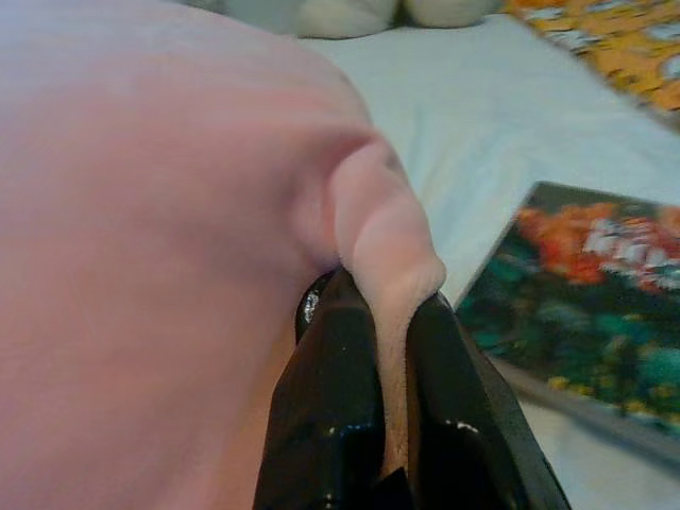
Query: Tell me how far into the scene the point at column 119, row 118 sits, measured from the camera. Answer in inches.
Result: 4.0 inches.
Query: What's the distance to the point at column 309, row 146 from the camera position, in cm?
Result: 9.9 centimetres.
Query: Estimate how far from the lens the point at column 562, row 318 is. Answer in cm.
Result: 26.2 centimetres.
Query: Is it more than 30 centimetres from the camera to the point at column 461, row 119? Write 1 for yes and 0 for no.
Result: 1
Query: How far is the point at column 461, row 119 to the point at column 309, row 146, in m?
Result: 0.493 metres.
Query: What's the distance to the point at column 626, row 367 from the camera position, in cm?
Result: 23.3 centimetres.
